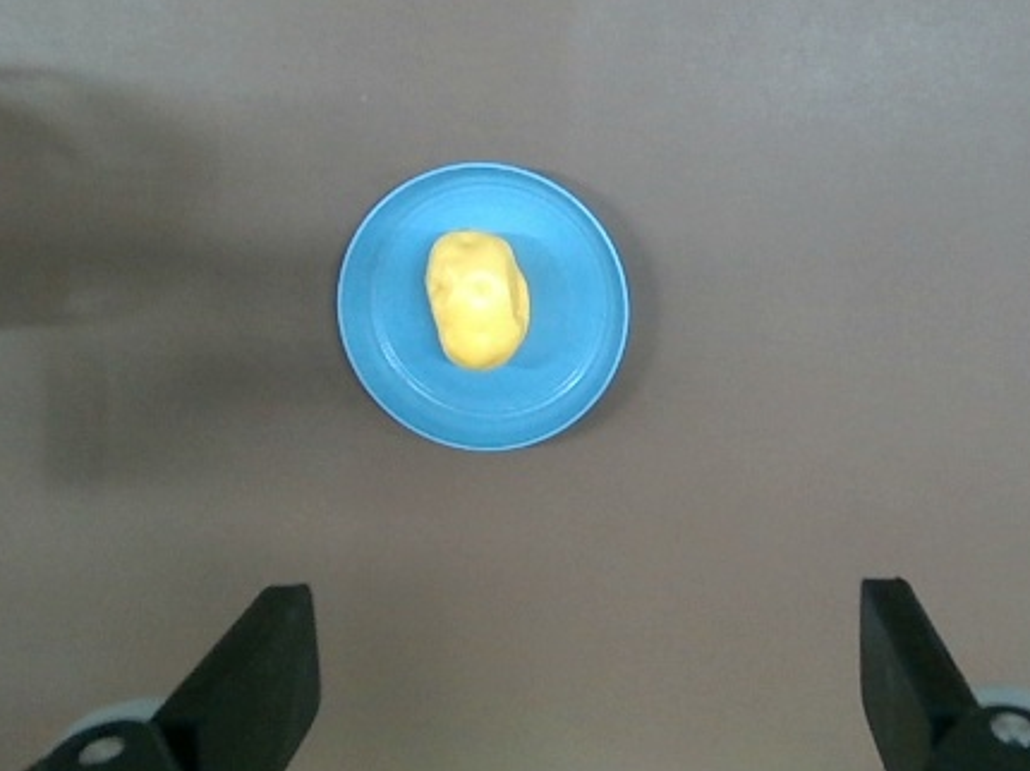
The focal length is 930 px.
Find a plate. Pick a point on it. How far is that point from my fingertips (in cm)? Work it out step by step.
Where the fingertips would meet: pixel (589, 597), depth ≈ 16.4 cm
Plate: pixel (525, 401), depth ≈ 64.9 cm
Ahead = object depth - fingertip depth = 64.9 - 16.4 = 48.5 cm
Right of the fingertips ≈ -7.6 cm
Down from the fingertips ≈ 3.9 cm
Total distance = √(ahead² + right² + down²) = √(48.5² + (-7.6)² + 3.9²) = 49.2 cm
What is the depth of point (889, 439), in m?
0.654
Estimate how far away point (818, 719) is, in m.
0.686
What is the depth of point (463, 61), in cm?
62.8
